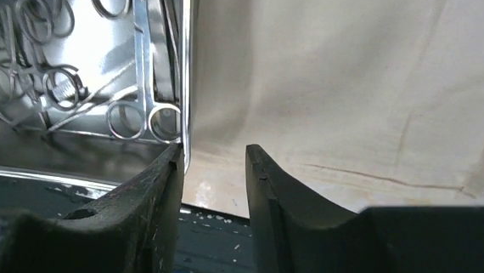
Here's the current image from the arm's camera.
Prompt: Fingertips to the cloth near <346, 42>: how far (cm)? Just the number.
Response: 9.3

